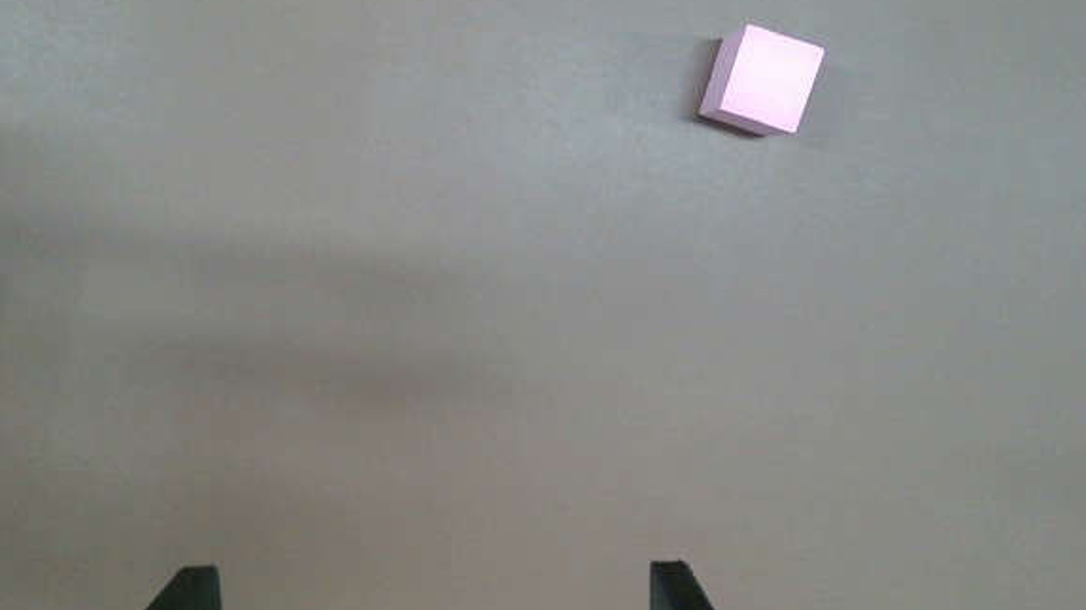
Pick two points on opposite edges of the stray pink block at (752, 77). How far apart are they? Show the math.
Real span ≈ 7.3 cm
Opposite edges: (714, 65), (807, 96)
Apparent span = √((807 − 714)² + (96 − 65)²) = 98 px
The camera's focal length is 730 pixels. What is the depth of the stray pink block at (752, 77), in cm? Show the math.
Depth = focal length × real span ÷ apparent span = 730 × 7.3 ÷ 98 = 54.4 cm
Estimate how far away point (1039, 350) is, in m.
0.616
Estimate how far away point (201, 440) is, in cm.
64.5
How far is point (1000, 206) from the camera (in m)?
0.594
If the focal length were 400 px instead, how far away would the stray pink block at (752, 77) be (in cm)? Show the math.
Depth = focal length × real span ÷ apparent span = 400 × 7.3 ÷ 98 = 29.8 cm
